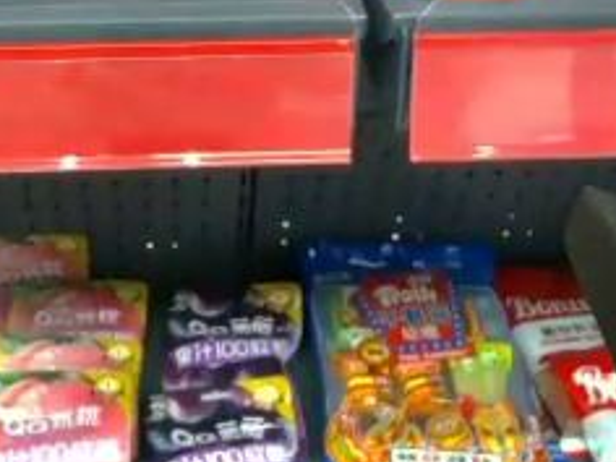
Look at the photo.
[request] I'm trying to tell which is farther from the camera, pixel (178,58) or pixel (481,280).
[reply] Pixel (481,280)
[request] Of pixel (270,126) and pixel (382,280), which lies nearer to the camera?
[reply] Pixel (270,126)
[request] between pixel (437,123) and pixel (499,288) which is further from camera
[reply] Pixel (499,288)
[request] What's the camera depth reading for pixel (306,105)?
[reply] ~26 cm
